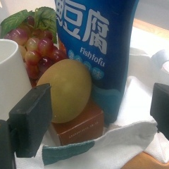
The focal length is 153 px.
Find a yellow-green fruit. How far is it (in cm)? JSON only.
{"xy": [66, 90], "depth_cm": 12.6}
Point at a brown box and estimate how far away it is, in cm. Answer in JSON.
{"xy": [81, 127], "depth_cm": 15.6}
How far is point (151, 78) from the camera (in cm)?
22.9
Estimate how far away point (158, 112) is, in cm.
9.4
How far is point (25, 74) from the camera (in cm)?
15.6
